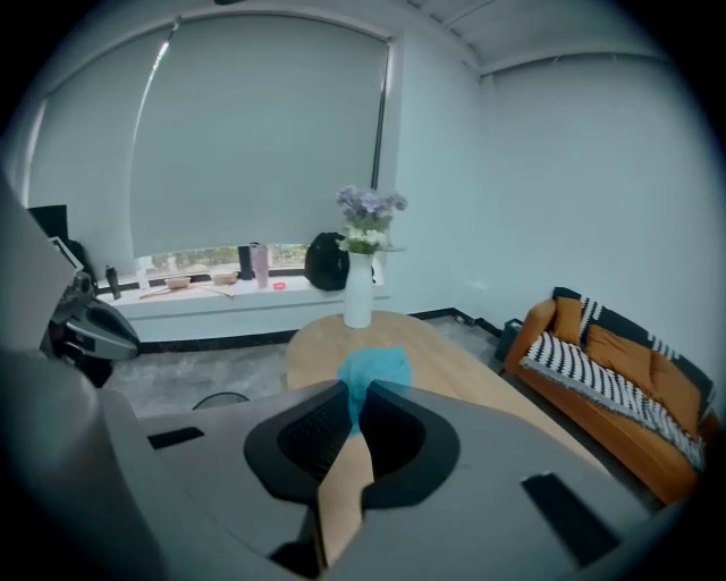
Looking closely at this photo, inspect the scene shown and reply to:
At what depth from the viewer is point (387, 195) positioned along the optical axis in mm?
401

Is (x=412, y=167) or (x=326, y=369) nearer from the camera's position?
(x=326, y=369)

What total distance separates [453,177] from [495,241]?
2.278 ft

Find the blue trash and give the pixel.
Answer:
(372, 372)

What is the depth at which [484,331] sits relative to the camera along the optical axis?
1.458 meters

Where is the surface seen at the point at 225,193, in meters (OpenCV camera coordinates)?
(-0.808, -0.622, 0.788)

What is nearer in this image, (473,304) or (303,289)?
(303,289)

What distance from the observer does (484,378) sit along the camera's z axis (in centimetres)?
36.7

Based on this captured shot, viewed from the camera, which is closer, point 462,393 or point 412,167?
point 462,393

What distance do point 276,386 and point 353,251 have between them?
78.8 cm

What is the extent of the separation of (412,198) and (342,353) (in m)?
1.100

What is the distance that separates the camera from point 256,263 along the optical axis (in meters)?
0.907

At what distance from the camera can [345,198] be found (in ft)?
1.324

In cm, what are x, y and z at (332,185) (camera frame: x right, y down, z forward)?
(-17.5, -75.9, 104.9)

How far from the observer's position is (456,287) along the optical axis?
5.286ft

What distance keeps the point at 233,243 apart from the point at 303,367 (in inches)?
39.51

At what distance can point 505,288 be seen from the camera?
4.130 feet

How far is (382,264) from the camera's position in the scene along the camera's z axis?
120.3 centimetres
